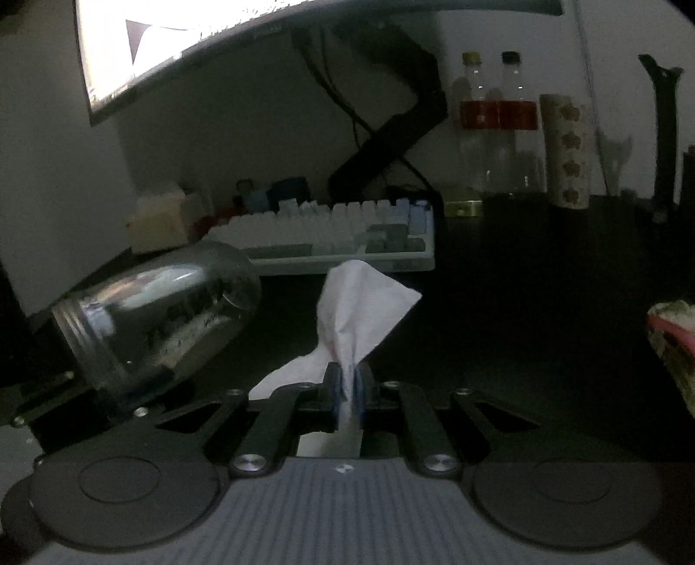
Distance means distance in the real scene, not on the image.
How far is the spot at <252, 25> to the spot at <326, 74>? approximately 25.5 cm
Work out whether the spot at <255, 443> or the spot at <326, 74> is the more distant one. the spot at <326, 74>
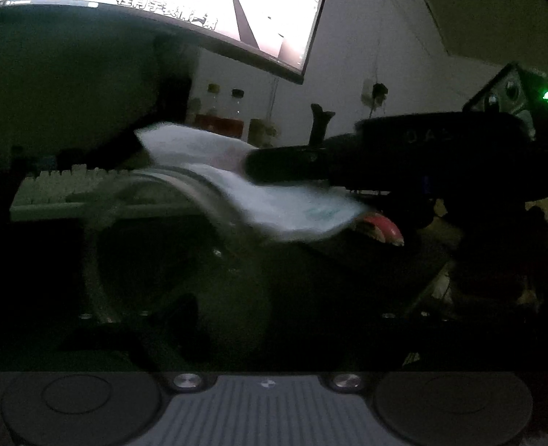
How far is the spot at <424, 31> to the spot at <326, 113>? approximately 115.3 cm
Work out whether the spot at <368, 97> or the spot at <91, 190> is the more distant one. the spot at <368, 97>
